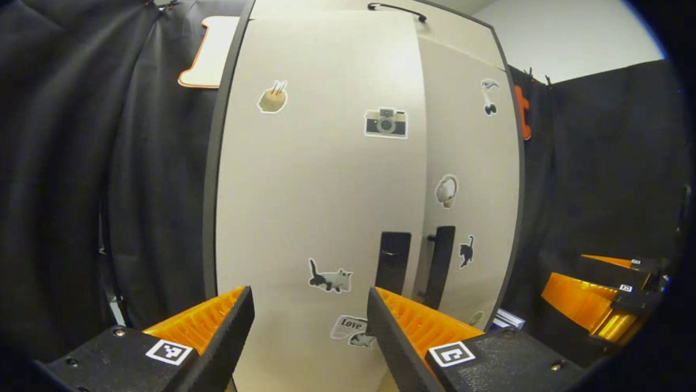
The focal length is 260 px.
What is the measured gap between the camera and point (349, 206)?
0.865ft

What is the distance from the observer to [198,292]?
602 millimetres

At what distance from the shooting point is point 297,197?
0.262m

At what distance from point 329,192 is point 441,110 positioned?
0.202 m

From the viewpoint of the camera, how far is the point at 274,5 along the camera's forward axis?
289 mm

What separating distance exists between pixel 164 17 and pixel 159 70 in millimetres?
294

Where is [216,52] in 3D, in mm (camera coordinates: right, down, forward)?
(-365, -466, 546)

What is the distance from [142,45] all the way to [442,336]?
976 mm

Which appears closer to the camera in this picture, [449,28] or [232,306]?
[232,306]

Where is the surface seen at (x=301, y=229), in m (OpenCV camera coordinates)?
(-0.048, 0.041, 0.262)

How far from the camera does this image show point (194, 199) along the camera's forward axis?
1.926ft

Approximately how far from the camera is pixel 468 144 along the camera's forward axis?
321 millimetres

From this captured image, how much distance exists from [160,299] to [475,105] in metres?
0.951

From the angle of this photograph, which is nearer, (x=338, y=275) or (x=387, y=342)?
(x=387, y=342)

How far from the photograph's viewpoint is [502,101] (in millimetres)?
336

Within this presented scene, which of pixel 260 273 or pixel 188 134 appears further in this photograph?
pixel 188 134

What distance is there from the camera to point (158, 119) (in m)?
0.530
